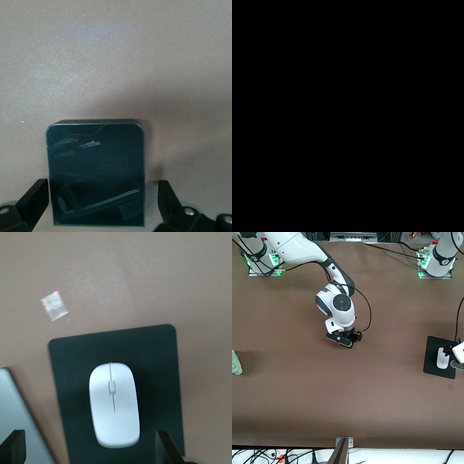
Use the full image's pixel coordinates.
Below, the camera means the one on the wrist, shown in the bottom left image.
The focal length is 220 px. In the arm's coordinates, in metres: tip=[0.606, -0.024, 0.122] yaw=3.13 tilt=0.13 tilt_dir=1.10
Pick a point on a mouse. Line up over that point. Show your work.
Mouse: pixel (113, 404)
Where the gripper would land: (102, 382)
Offset right in the image ≈ 0.014 m
Offset up in the image ≈ -0.028 m
Image right, in the arm's axes = (cos(yaw), sin(yaw)) = (cos(3.13), sin(3.13)) = (-1.000, 0.012)
Image up, in the arm's axes = (-sin(yaw), cos(yaw)) = (-0.012, -1.000)
Move = offset right · image right + offset up · image up = 0.014 · (-1.000, 0.012) + (-0.028) · (-0.012, -1.000) = (-0.014, 0.028) m
Target = tip + move = (0.606, -0.024) + (-0.014, 0.028) = (0.592, 0.004) m
Length of the move = √((-0.014)² + 0.028²) = 0.031 m
Lined up before the move (within 0.02 m)? 0.031 ≥ 0.02, so no
